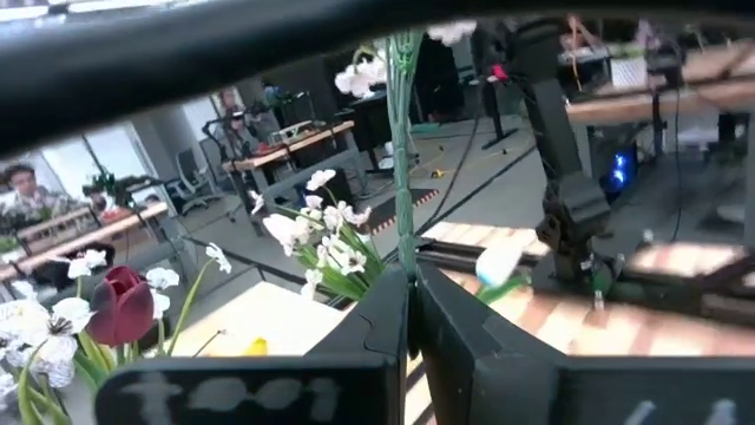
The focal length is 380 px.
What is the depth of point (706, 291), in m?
0.479
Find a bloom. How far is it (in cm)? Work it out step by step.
Pixel: (122, 302)
Edge pixels: (117, 345), (127, 266)
Apparent span = √((127 - 117)² + (345 - 266)²) = 80 px
Real span ≈ 4.7 cm
Depth = focal length × real span / apparent span = 380 × 4.7 / 80 = 22.3 cm
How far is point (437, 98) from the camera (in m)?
5.811
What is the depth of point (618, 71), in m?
1.831
